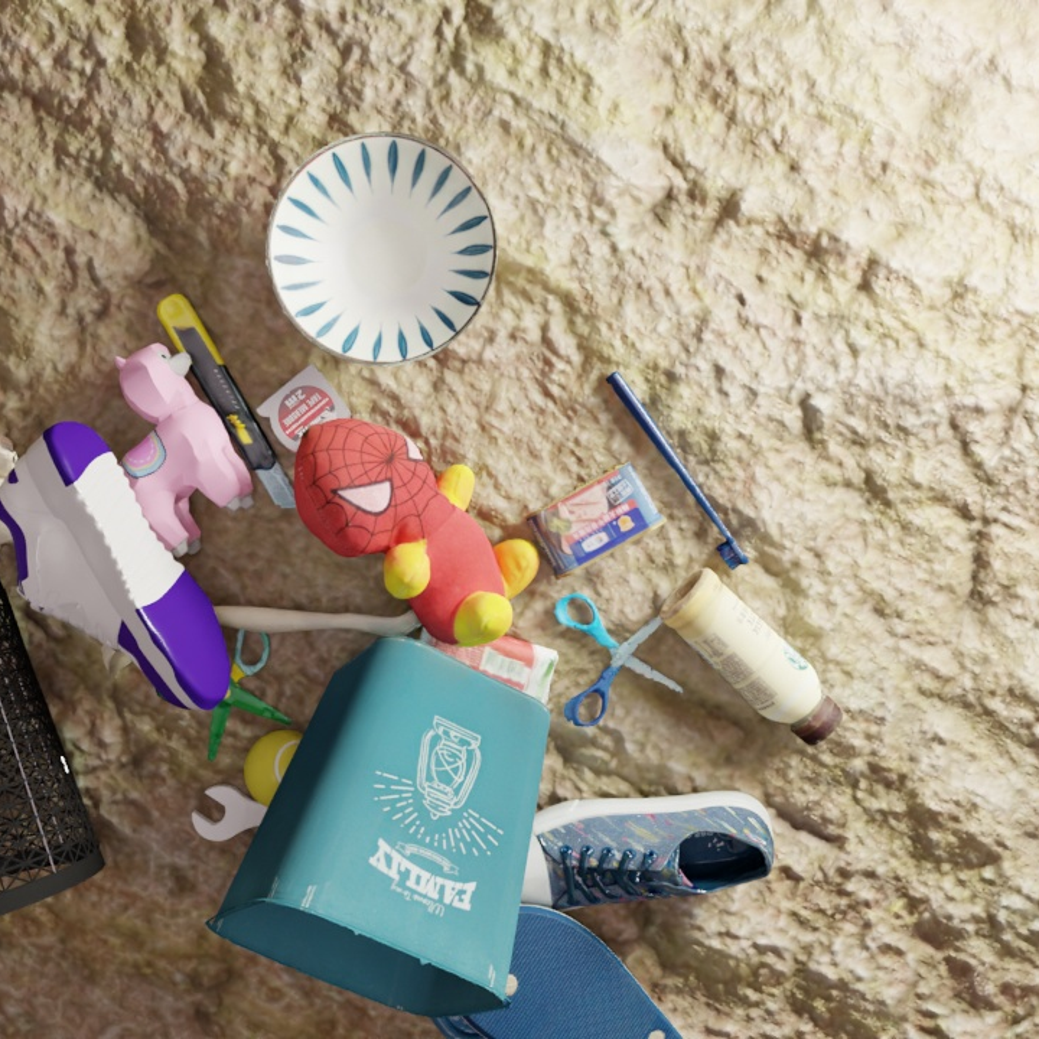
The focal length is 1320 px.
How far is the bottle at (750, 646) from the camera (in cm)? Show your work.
Edges: (678, 587), (830, 733)
Physical size across the line of sight ~ 16.9 cm
Size in pixels = sqrt((830 - 678)**2 + (733 - 587)**2) = 211 px
Distance from the camera = focal length * physical size / size in pixels = 1320 * 16.9 / 211 = 105.7 cm
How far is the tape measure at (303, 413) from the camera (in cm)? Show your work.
Edges: (272, 433), (335, 389)
Physical size across the line of sight ~ 6.3 cm
Size in pixels = sqrt((335 - 272)**2 + (433 - 389)**2) = 77 px
Distance from the camera = focal length * physical size / size in pixels = 1320 * 6.3 / 77 = 108.0 cm
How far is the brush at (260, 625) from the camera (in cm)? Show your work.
Edges: (103, 657), (415, 615)
Physical size across the line of sight ~ 25.5 cm
Size in pixels = sqrt((415 - 103)**2 + (657 - 615)**2) = 315 px
Distance from the camera = focal length * physical size / size in pixels = 1320 * 25.5 / 315 = 106.9 cm
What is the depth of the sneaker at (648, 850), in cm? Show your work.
Edges: (528, 859), (773, 832)
Physical size across the line of sight ~ 19.8 cm
Size in pixels = sqrt((773 - 528)**2 + (859 - 832)**2) = 246 px
Distance from the camera = focal length * physical size / size in pixels = 1320 * 19.8 / 246 = 106.2 cm
